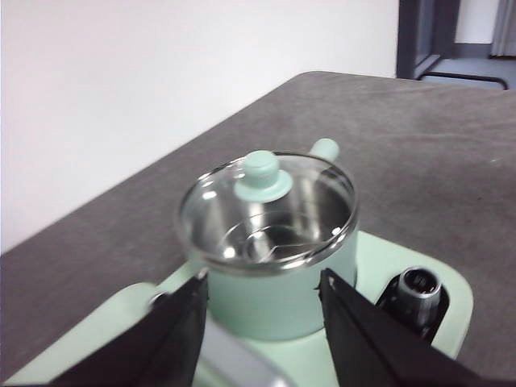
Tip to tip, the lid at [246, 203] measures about 15.2 centimeters.
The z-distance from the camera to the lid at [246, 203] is 33.6 centimeters.
